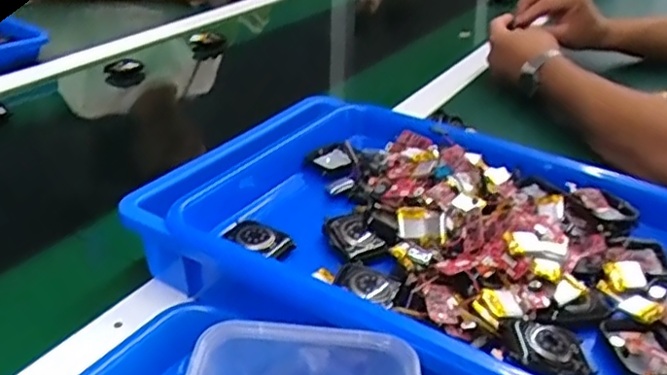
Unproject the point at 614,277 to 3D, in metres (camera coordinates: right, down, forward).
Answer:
(0.171, 0.055, 0.392)

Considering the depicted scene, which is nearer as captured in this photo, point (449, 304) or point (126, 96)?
point (449, 304)

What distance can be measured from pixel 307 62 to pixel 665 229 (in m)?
1.08

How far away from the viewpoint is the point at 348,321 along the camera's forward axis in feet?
1.13

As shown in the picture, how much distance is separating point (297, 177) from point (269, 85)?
1.06m

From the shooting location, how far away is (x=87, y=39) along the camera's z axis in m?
1.06

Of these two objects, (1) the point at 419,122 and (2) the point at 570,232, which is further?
(1) the point at 419,122

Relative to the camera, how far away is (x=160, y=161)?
1.42 metres

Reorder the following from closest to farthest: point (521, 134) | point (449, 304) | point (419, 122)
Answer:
point (449, 304) → point (419, 122) → point (521, 134)

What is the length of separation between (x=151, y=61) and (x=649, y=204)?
1148 mm

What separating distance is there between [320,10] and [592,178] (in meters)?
0.98

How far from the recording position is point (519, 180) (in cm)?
49.8

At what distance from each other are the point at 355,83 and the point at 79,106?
0.58 m

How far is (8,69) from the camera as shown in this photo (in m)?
0.80

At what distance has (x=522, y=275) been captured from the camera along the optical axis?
0.37m

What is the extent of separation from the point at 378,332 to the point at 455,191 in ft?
0.46

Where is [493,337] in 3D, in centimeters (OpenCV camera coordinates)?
(8.6, 8.1, 34.7)

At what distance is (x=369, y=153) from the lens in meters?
0.51

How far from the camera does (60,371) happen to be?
37.5cm

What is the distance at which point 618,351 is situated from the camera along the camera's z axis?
0.35 metres

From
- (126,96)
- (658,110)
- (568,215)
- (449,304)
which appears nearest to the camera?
(449,304)

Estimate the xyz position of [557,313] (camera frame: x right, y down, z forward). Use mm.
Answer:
(128, 72, 367)

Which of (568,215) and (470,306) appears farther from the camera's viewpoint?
(568,215)
